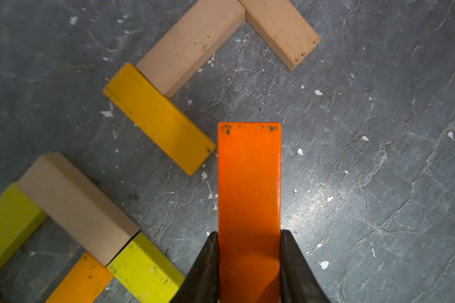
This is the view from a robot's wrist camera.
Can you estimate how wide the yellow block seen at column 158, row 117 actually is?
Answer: about 29 millimeters
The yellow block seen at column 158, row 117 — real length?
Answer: about 88 millimeters
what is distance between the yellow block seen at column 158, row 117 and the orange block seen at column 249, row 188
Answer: about 98 millimeters
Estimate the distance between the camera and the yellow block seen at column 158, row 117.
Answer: about 137 millimeters
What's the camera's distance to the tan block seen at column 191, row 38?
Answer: about 137 millimeters
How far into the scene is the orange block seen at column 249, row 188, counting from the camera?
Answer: about 77 millimeters
